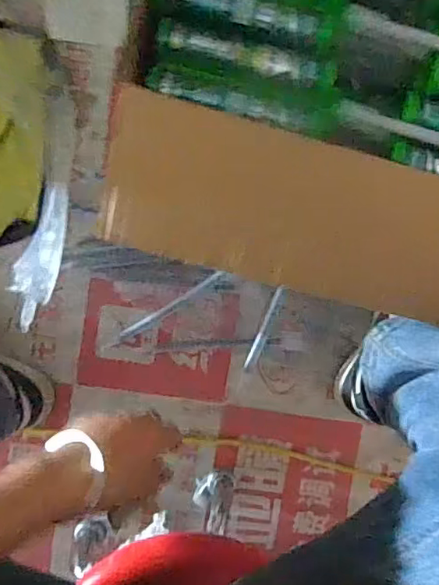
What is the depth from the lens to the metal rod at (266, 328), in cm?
72.7
